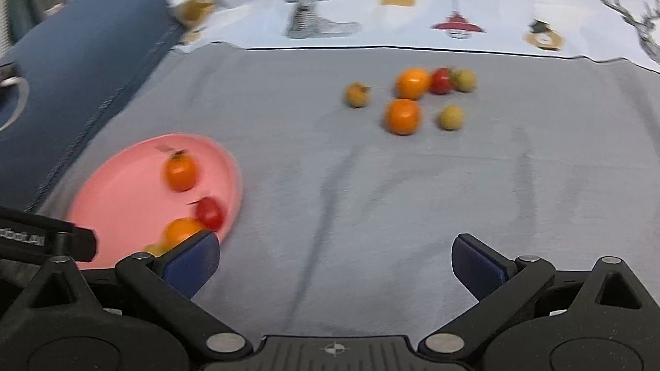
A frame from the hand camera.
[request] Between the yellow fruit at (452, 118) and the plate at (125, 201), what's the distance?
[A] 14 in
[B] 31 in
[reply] [A]
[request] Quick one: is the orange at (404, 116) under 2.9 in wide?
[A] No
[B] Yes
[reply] [B]
